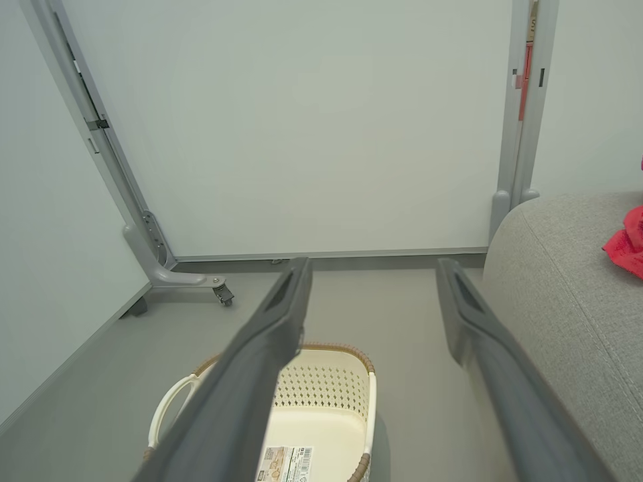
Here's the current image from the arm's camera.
Operator: Can you tell me which is farther away, the basket seen at (329, 415) or the seat seen at (603, 347)?
Robot: It would be the basket.
Operator: How far does the spot at pixel (274, 142) lie from the point of view of this shot?
Robot: Around 81.4 cm.
Operator: What is the Euclidean distance between the seat seen at (603, 347) and the basket seen at (329, 415)?
Robot: About 45.6 cm, straight-line.
Operator: I'd like the distance from the camera to the spot at pixel (384, 381).
Robot: It's about 62.1 cm away.
